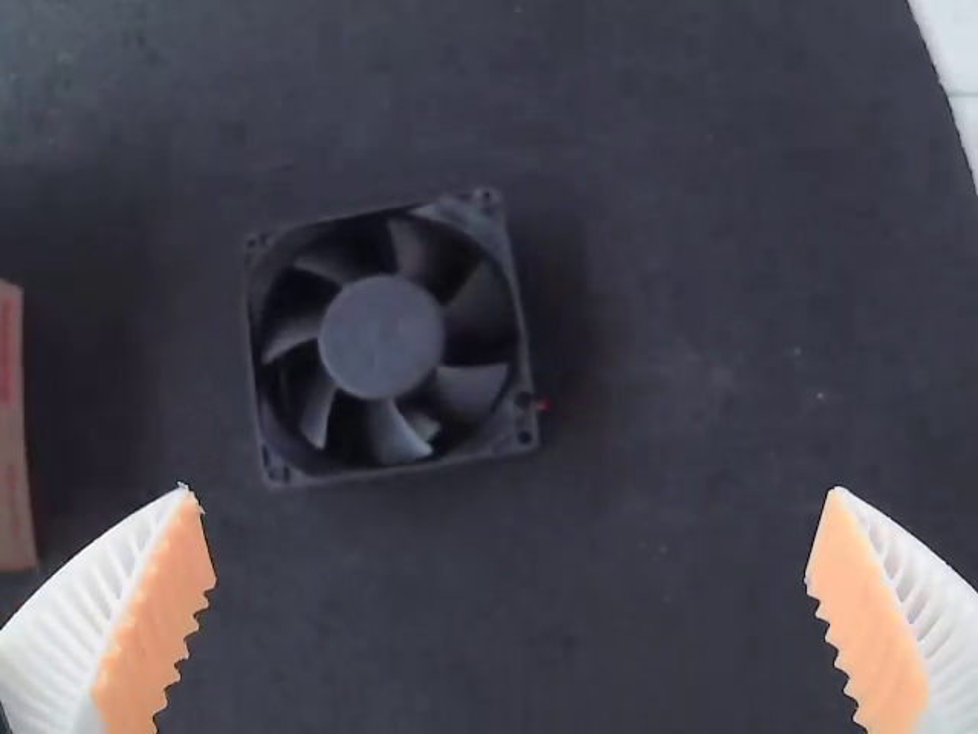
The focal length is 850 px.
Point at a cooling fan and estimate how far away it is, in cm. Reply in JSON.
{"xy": [388, 340], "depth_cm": 27.2}
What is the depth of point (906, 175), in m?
0.301
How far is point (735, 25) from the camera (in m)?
0.314
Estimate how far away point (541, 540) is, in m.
0.293
